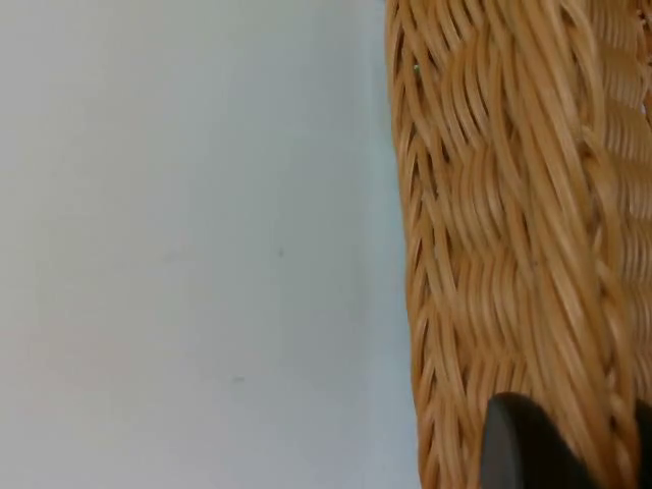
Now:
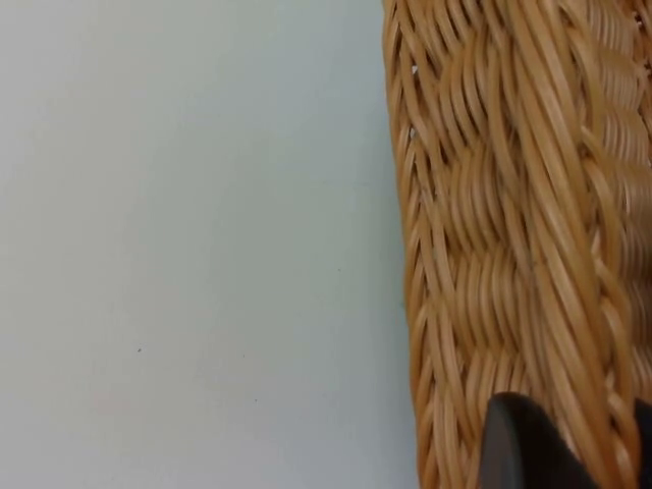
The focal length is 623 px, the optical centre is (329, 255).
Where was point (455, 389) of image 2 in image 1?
moved
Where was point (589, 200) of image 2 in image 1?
moved
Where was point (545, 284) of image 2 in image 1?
moved
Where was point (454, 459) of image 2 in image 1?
moved
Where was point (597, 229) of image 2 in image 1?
moved
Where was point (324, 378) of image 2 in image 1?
out of view
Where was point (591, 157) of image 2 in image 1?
moved
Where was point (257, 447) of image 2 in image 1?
out of view
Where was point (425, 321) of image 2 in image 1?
moved
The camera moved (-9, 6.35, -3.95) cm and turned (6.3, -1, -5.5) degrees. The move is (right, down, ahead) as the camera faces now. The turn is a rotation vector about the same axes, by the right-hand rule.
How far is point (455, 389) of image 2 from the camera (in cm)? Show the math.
In image 1: it moved, so can't triangulate
Estimated depth ≈ 15.0 cm
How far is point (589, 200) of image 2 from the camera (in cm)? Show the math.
In image 1: it moved, so can't triangulate
Estimated depth ≈ 11.7 cm
